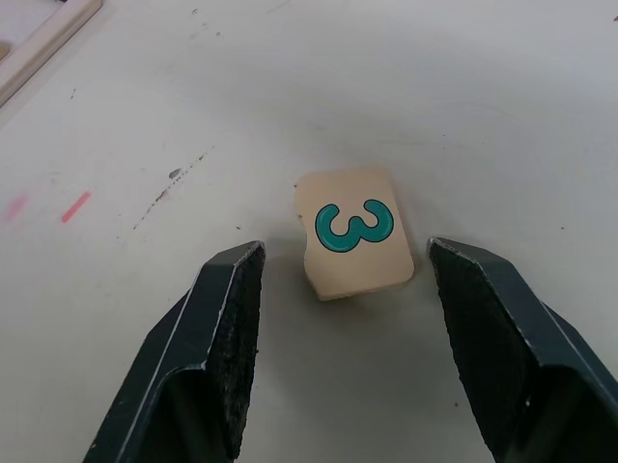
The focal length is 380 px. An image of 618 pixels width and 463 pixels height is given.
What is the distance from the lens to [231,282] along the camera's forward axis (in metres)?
0.083

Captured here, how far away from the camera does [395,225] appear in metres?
0.103

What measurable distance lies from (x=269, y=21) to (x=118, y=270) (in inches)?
4.02

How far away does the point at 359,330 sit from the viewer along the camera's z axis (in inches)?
3.71

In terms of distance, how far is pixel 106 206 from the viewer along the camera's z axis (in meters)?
0.117

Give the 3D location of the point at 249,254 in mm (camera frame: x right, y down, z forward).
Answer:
(-16, 6, 101)

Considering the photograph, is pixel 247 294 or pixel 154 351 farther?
pixel 247 294

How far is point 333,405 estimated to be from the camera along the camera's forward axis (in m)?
0.084

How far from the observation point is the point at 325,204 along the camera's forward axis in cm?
10.6

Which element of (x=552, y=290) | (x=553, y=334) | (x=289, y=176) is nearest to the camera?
(x=553, y=334)

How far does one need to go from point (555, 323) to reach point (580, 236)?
50mm

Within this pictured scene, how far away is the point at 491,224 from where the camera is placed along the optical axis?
103 millimetres

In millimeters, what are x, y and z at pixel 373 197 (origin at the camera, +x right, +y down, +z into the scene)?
(18, -9, 107)

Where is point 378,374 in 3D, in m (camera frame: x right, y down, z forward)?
(0.016, 0.034, 0.088)

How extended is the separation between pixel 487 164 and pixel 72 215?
126 millimetres

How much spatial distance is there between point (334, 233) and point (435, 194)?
0.032 m

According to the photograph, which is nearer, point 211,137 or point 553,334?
point 553,334

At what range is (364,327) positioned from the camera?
9.4cm

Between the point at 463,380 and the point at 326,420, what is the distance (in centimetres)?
3.1

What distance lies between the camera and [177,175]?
0.390 ft

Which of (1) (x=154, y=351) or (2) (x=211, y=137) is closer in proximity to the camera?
(1) (x=154, y=351)

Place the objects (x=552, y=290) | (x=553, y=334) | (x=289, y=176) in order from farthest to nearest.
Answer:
(x=289, y=176) → (x=552, y=290) → (x=553, y=334)

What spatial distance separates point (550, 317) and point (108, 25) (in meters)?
0.172
